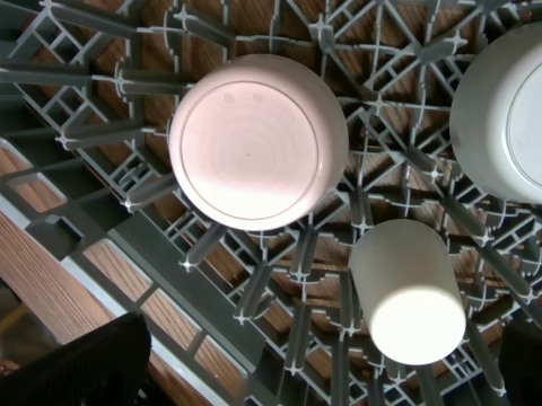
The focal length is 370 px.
How far should I advance the hand so its fingertips are level with the white cup near (404, 277), in centimetres?
10.4 cm.

Which way is the white cup near (404, 277) from the fingertips, left or right, and how far, in centimetres?
4.7 cm right.

